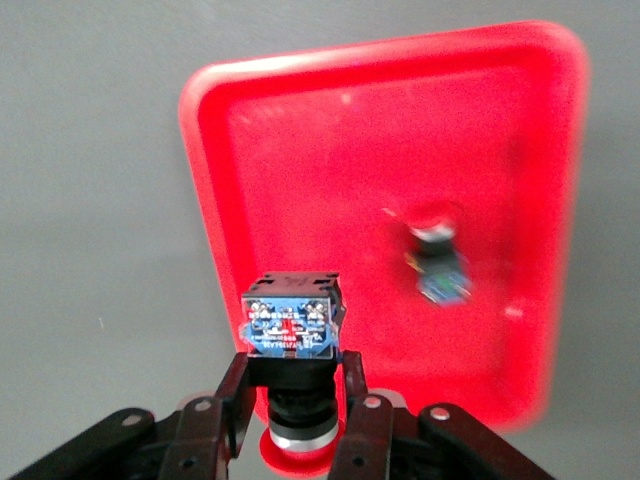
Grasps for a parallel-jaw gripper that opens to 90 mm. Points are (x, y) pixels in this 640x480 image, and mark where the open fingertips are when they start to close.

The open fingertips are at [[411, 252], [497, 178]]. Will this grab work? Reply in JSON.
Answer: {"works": false, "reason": "finger_hits_object"}

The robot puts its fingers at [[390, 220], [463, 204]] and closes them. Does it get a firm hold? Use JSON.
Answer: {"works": false, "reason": "slips"}

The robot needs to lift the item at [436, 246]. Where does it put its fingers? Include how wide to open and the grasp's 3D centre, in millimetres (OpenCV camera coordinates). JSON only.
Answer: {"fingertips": [[398, 264], [472, 249]], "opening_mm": 59, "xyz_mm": [89, 10, 309]}

